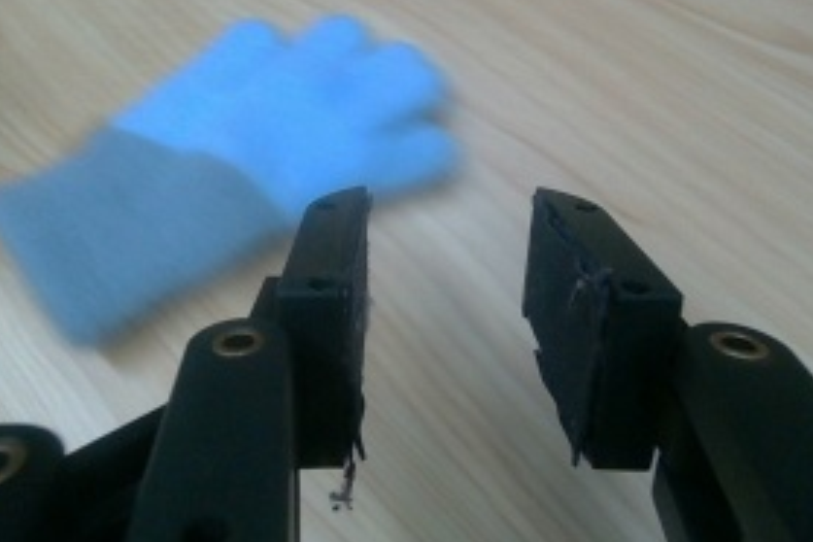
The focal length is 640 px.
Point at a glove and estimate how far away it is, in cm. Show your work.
Pixel: (289, 120)
Opposite edges: (14, 258), (425, 58)
Size in the image = sqrt((425 - 14)**2 + (258 - 58)**2) = 457 px
Physical size ~ 12.9 cm
Distance from the camera = focal length * physical size / size in the image = 640 * 12.9 / 457 = 18.1 cm
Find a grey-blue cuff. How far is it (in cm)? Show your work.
Pixel: (126, 222)
Opposite edges: (26, 279), (217, 161)
Size in the image = sqrt((217 - 26)**2 + (279 - 161)**2) = 225 px
Physical size ~ 5.7 cm
Distance from the camera = focal length * physical size / size in the image = 640 * 5.7 / 225 = 16.2 cm
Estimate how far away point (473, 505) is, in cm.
14.7
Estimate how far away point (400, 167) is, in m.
0.185
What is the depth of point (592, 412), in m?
0.079
